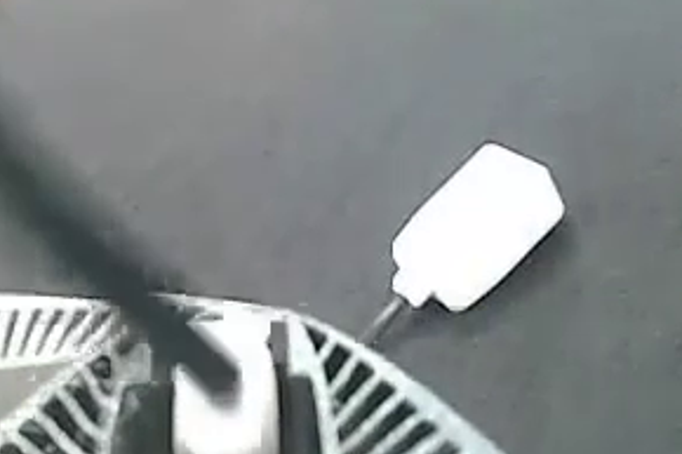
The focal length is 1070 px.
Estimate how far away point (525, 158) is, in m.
0.348
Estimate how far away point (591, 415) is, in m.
0.270
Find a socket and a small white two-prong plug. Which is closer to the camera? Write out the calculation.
Socket: pixel (480, 224), depth ≈ 31.7 cm
Small white two-prong plug: pixel (226, 424), depth ≈ 11.5 cm
Depths: 11.5 < 31.7
Closer: small white two-prong plug
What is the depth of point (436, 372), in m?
0.302
